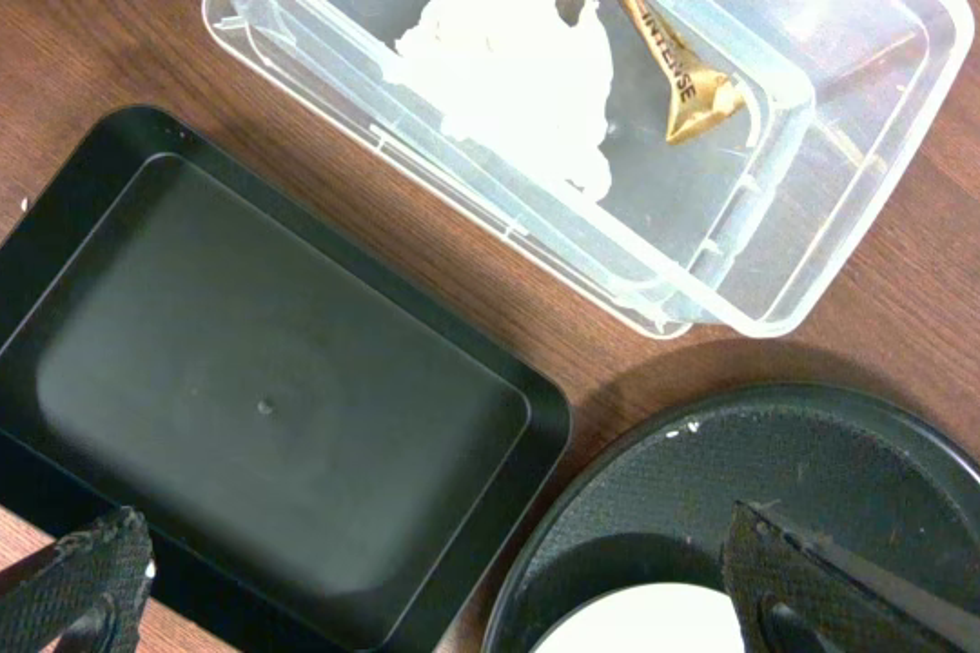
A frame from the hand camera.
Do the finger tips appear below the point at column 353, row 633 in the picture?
Nope.
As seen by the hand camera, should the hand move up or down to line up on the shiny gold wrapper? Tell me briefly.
Go up to aim at the shiny gold wrapper.
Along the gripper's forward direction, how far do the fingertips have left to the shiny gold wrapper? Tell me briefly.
About 276 millimeters.
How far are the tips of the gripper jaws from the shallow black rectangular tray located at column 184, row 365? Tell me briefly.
250 millimeters.
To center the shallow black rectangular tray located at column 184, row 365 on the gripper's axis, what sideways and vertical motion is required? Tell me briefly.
You'd move 135 millimeters left and 80 millimeters down.
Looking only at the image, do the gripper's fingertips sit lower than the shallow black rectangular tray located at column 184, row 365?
Yep.
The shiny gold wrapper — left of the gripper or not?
nope
